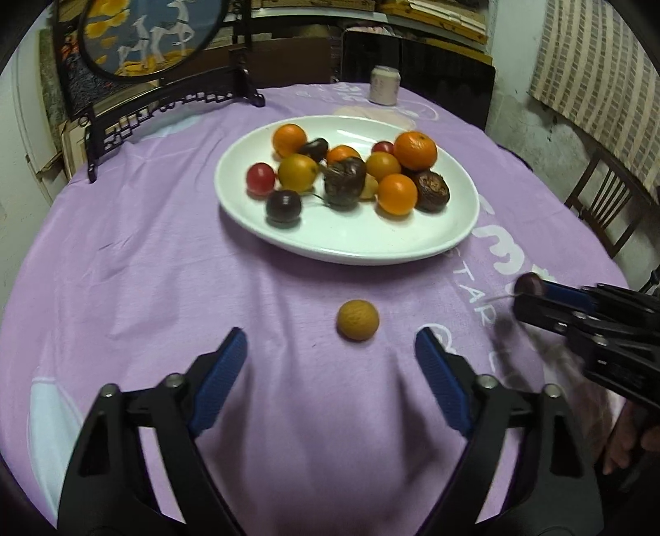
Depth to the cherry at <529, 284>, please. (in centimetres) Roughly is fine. 13 cm
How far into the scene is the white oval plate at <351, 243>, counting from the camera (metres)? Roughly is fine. 0.20 m
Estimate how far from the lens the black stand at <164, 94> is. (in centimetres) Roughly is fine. 34 cm
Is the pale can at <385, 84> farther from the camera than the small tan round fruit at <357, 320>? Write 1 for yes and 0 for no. 1
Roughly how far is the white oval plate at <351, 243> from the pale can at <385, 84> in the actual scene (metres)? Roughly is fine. 0.45 m
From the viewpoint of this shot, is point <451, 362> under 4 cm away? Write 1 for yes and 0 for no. 0
